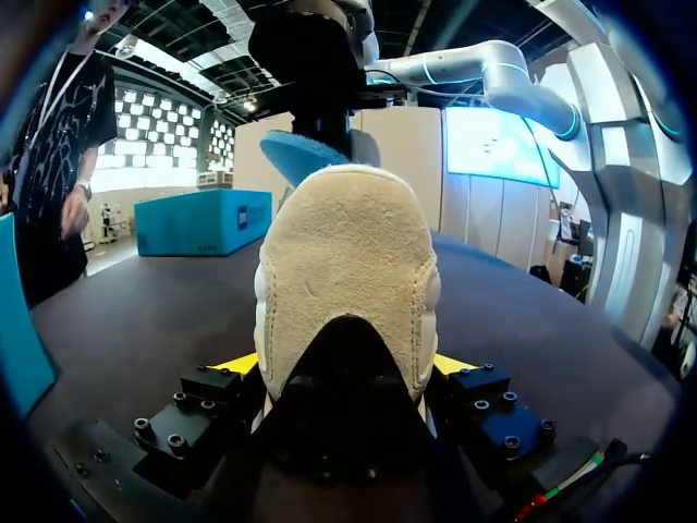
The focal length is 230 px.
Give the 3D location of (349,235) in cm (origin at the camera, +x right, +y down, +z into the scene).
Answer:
(0.1, -1.1, 8.0)

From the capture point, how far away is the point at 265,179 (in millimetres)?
2381

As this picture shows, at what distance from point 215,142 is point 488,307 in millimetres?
6919

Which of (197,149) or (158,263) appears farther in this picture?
(197,149)

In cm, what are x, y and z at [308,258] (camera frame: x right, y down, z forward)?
(-1.3, -0.3, 8.0)

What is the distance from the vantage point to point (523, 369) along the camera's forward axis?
129 mm

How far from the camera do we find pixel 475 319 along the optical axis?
0.21 metres

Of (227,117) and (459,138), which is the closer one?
(459,138)

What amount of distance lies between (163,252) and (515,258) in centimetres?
307.4

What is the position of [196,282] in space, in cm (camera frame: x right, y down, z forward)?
(-22.3, 2.4, 29.0)

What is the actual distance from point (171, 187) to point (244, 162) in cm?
306.9

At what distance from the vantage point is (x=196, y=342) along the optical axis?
161mm

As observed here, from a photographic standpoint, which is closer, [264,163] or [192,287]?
[192,287]

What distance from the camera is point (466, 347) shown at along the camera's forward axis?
0.17m

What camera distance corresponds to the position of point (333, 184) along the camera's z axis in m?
0.08

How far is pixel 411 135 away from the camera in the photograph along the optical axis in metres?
1.94

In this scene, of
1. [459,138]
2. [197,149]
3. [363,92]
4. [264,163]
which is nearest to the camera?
[363,92]

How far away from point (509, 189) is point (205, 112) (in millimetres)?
7001

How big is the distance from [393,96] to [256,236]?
56.3cm

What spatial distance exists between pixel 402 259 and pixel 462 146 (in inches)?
83.37

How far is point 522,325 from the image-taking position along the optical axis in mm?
193

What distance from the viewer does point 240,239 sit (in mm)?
503

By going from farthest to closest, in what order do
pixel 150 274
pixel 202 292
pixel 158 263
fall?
1. pixel 158 263
2. pixel 150 274
3. pixel 202 292
